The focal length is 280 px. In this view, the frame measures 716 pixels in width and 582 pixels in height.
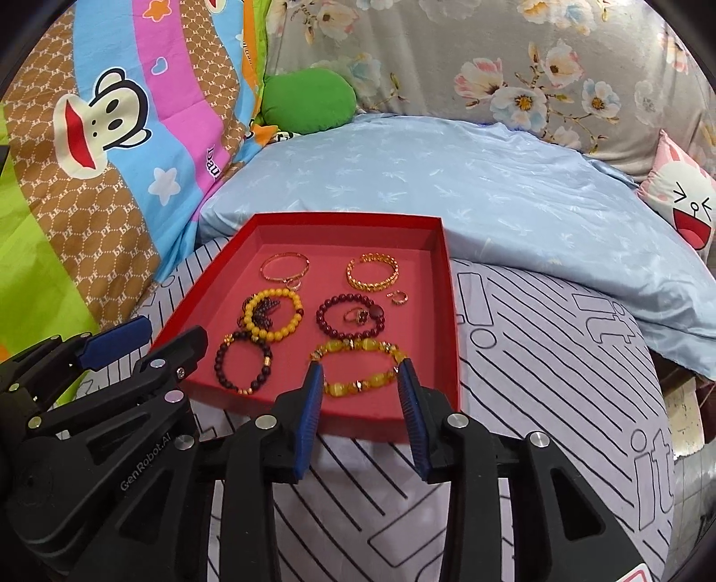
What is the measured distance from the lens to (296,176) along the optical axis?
456mm

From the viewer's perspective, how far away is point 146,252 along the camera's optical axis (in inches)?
12.22

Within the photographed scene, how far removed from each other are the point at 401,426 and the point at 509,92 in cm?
108.0

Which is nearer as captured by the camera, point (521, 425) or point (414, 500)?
point (414, 500)

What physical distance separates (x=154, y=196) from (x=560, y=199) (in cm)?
69.9

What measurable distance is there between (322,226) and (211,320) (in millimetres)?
174

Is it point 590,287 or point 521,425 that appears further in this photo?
point 590,287

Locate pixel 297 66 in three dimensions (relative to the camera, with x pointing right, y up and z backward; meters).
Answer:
(-0.231, 0.878, -0.744)

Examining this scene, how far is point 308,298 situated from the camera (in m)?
0.29

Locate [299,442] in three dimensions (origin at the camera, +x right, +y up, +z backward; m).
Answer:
(-0.018, -0.041, -0.072)

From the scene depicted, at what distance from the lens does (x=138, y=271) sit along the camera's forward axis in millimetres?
298

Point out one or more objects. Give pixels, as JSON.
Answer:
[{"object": "red tray", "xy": [448, 315]}, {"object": "yellow bead bracelet", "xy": [360, 365]}]

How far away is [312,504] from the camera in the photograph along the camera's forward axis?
0.15 metres

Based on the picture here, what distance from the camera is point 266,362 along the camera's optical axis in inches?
8.82

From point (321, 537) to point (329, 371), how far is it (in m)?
0.13

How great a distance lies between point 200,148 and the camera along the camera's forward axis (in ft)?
1.26

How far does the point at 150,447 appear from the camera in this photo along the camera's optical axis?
0.05m

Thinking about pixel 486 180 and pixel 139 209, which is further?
pixel 486 180
